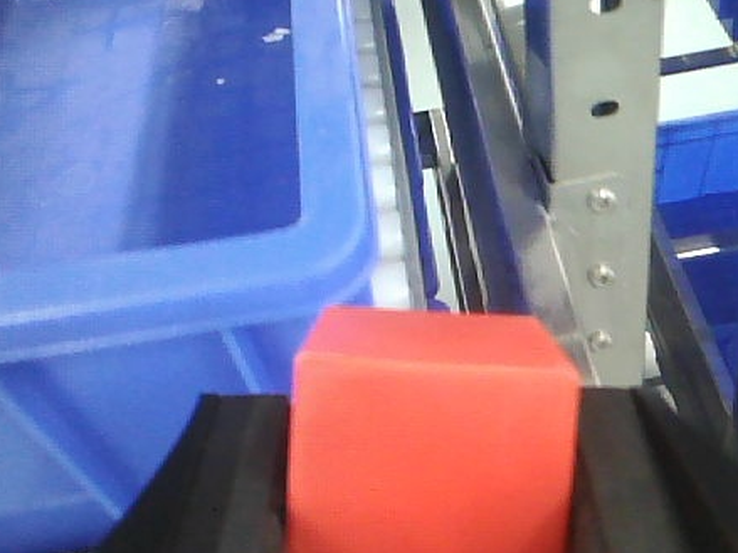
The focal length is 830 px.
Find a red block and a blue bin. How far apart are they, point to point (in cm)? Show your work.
Red block: pixel (432, 434), depth ≈ 9.5 cm
Blue bin: pixel (130, 199), depth ≈ 47.6 cm
Gap across the image ≈ 17.7 cm
Depth gap = 47.6 − 9.5 = 38.1 cm
Distance = √(gap across the image² + depth gap²) = √(17.7² + 38.1²) = 42.0 cm
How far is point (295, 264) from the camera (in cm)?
20.9
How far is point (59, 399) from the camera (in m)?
0.249
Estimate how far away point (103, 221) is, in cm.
46.7
